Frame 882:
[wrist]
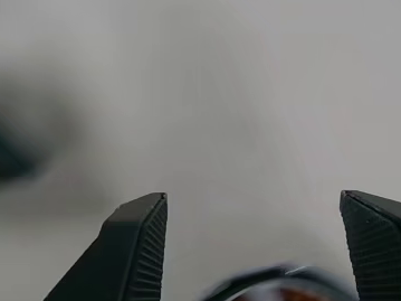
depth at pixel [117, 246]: 7 centimetres
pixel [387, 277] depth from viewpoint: 8 centimetres
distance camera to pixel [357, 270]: 9 centimetres
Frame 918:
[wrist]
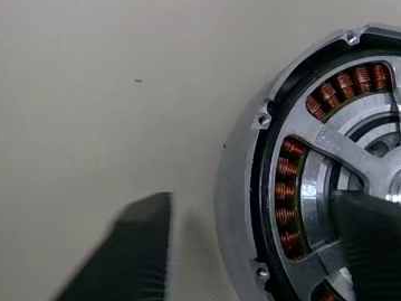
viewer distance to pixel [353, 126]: 11 centimetres
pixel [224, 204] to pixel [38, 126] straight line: 5 centimetres
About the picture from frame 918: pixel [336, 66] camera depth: 11 centimetres
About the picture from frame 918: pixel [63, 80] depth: 12 centimetres
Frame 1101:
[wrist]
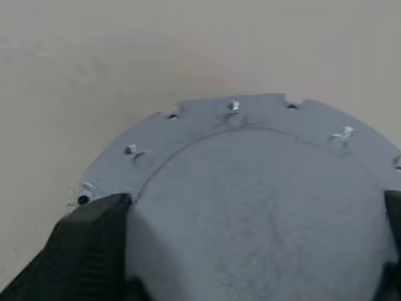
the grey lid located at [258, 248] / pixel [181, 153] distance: 3 centimetres
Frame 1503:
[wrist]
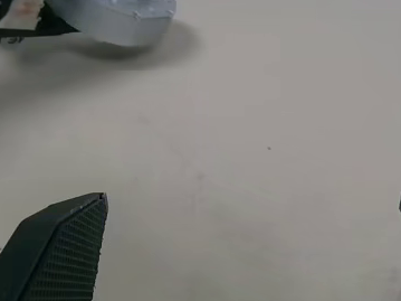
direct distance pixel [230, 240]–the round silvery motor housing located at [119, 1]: 19 centimetres
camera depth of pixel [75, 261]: 8 centimetres
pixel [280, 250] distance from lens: 19 centimetres
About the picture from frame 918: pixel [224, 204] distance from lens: 11 centimetres
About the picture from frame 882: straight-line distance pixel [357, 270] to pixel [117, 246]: 5 centimetres
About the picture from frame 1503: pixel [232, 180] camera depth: 23 centimetres
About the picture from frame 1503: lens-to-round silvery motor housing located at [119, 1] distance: 30 centimetres
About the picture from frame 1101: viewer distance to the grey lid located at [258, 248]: 9 centimetres
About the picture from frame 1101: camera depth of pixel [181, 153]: 10 centimetres
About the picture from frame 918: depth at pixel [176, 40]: 13 centimetres
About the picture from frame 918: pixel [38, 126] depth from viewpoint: 12 centimetres
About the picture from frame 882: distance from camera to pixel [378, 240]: 8 centimetres
